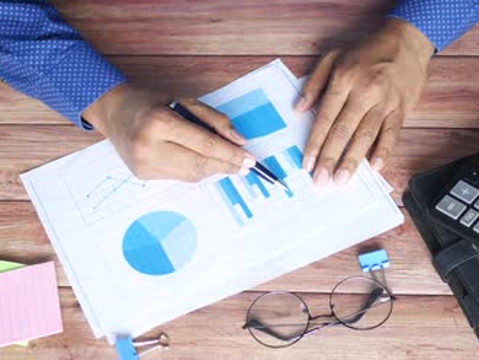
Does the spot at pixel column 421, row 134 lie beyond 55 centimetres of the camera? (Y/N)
Y

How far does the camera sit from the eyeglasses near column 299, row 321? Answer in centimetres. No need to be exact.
Roughly 94 centimetres.

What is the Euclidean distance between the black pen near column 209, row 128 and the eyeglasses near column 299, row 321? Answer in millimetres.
I'd say 200 millimetres.

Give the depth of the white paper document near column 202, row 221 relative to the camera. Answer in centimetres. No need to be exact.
Around 98 centimetres.

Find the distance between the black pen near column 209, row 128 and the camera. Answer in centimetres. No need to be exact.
Roughly 102 centimetres.

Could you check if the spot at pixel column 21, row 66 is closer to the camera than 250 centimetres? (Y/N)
Y

